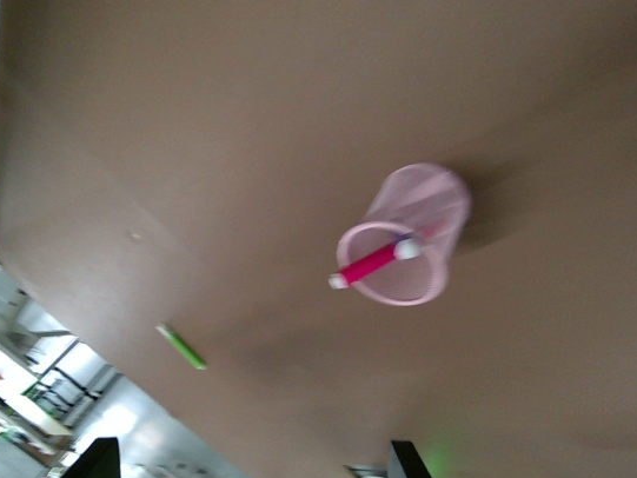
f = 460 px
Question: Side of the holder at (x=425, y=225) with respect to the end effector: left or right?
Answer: Looks like right.

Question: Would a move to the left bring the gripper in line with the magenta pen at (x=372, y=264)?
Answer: Nope.

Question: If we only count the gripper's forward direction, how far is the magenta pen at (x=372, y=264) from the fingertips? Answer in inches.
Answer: Looks like 9.2 inches.

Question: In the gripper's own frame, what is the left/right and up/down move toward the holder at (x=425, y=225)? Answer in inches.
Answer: You'd move 4.7 inches right and 3.3 inches up.

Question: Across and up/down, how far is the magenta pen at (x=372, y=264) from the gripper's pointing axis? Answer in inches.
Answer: You'd move 3.3 inches right and 2.0 inches up.

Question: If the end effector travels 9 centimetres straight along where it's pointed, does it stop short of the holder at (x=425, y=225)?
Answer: Yep.

